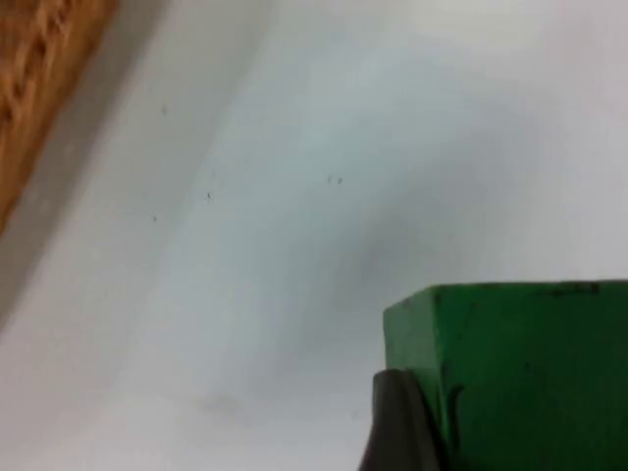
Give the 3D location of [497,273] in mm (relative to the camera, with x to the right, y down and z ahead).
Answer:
(88, 10, 287)

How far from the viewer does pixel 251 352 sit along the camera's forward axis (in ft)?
0.866

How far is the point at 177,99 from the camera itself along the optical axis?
296 millimetres

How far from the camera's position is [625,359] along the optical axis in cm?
9.6

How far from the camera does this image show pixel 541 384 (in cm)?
9.5

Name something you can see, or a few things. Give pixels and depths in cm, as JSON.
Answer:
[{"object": "green cube", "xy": [520, 373], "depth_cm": 9.5}]

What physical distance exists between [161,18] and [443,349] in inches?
10.64

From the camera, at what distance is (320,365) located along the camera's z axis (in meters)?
0.266

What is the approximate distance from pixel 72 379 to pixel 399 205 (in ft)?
0.548

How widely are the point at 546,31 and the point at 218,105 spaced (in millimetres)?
184

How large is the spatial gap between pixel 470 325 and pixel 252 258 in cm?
18.8

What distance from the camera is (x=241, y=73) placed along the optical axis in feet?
0.996

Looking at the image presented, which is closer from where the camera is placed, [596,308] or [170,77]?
[596,308]

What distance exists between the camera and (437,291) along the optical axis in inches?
3.87

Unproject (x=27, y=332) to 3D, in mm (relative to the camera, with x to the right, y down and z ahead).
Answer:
(-121, 34, 257)

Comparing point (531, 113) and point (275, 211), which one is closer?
point (275, 211)

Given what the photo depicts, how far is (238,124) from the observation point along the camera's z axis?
29.5 cm

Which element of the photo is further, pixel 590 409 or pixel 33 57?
pixel 33 57
